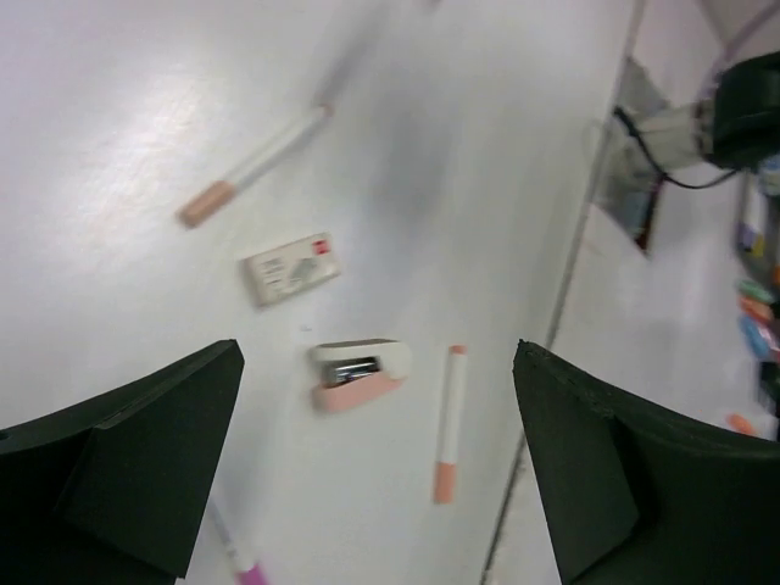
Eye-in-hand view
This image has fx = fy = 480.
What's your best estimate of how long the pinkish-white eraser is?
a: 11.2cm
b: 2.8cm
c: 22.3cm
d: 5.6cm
d: 5.6cm
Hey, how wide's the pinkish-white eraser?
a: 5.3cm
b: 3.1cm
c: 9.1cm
b: 3.1cm
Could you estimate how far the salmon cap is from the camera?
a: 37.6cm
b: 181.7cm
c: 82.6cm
a: 37.6cm
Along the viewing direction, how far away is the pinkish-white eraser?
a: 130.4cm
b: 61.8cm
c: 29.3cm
c: 29.3cm
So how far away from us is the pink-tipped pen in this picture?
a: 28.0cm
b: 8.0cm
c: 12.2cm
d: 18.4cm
a: 28.0cm
